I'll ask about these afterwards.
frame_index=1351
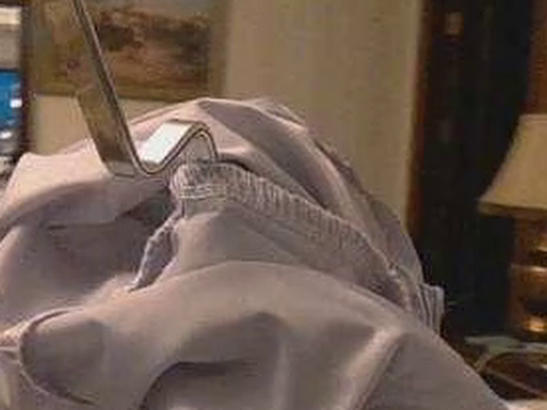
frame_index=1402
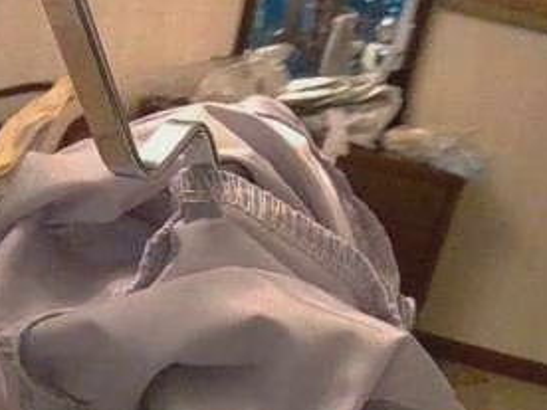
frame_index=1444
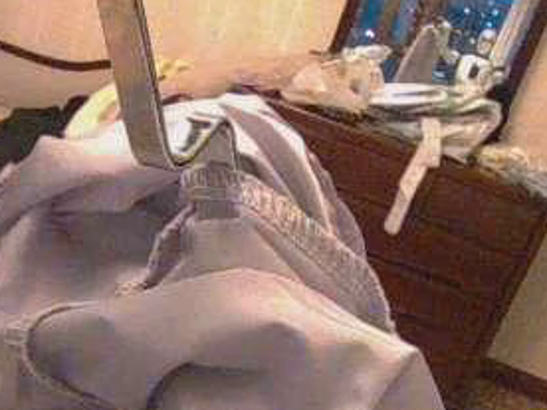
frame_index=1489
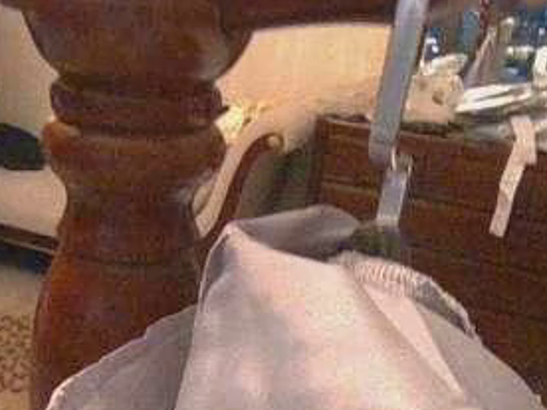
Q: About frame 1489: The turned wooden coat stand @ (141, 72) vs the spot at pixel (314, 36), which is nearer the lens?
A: The turned wooden coat stand @ (141, 72)
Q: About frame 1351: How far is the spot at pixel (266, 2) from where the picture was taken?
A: Around 3.66 meters
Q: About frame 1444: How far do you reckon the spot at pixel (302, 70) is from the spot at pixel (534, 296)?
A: Around 1.37 meters
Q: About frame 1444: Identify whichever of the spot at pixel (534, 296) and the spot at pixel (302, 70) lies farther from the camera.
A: The spot at pixel (534, 296)
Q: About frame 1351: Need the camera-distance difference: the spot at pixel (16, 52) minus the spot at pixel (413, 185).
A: Around -0.68 meters
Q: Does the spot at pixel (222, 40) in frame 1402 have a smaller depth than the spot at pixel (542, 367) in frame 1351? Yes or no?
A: No
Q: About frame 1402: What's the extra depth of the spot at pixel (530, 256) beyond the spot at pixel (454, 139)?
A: Around 0.52 meters
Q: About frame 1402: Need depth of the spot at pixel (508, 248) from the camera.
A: Around 3.40 meters
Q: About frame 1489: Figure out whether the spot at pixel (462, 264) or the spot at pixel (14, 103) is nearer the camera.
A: The spot at pixel (462, 264)
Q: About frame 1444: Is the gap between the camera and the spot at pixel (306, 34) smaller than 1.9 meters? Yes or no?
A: No
